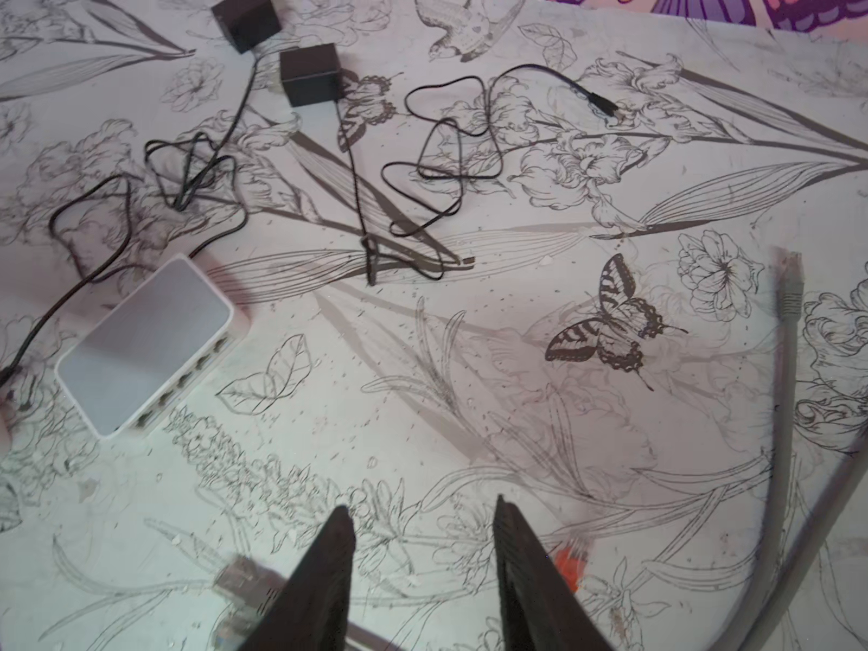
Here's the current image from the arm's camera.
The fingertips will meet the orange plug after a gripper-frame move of 8.3cm right, 11.2cm down and 6.1cm forward.
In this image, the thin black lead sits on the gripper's left.
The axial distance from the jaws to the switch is 13.9cm.
